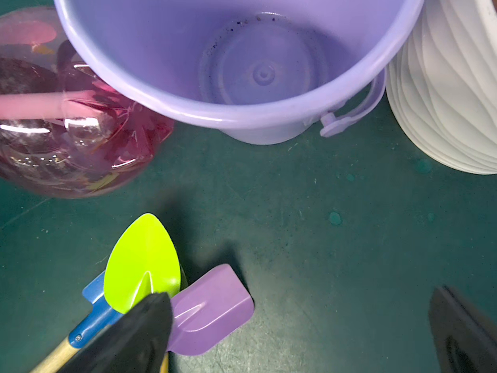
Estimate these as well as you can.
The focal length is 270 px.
Query: Viewing the camera frame correctly, on which side of the gripper is the green blade, right or left?
Result: left
Query: If the green blade were pushed to the right in the image, would it end up nearer the photo's centre?
Result: yes
